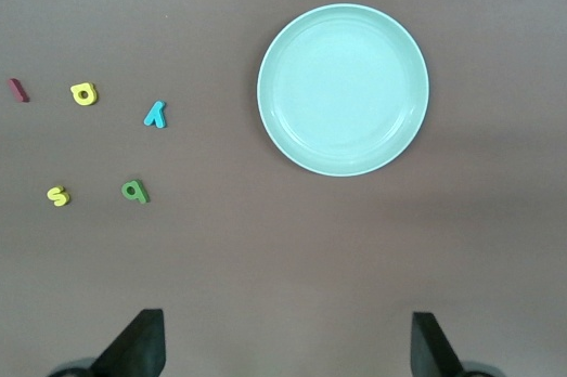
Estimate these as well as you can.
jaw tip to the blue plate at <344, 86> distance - 38cm
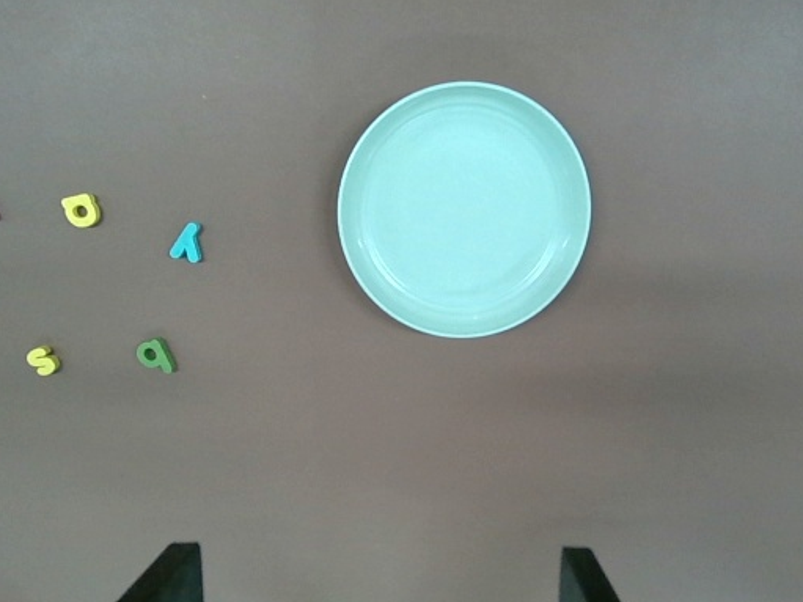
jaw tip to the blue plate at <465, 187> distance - 37cm
